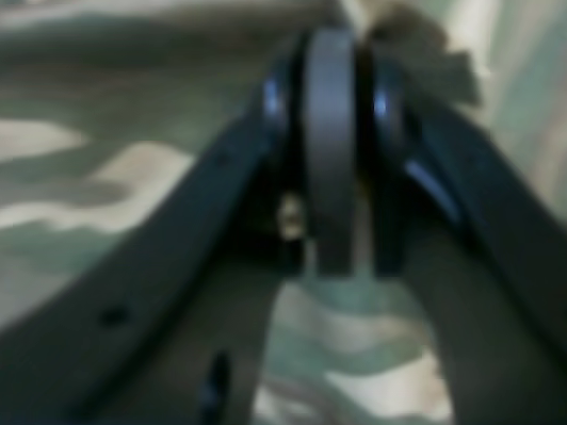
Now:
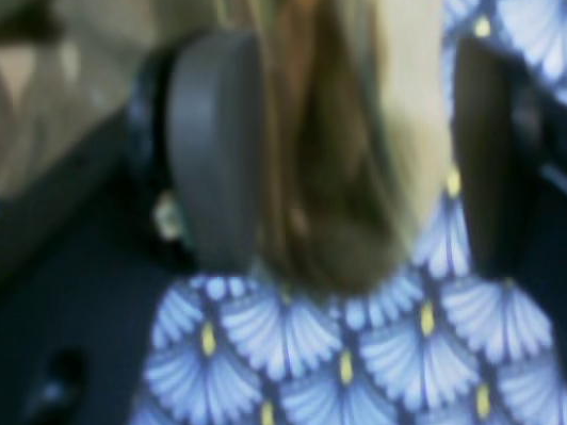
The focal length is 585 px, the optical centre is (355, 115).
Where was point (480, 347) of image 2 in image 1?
out of view
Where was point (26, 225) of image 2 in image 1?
on the gripper
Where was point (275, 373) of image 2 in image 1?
out of view
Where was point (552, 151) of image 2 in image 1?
on the gripper
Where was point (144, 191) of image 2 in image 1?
on the gripper
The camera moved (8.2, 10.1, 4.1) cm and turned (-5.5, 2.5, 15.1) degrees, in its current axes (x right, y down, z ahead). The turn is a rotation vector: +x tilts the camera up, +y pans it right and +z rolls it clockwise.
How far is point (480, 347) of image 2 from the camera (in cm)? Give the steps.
Match in image 1: out of view, so can't triangulate
Depth by eye: about 16.2 cm
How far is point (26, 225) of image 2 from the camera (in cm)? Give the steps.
Match in image 1: it moves with the camera, so can't triangulate
Depth by eye: about 6.8 cm
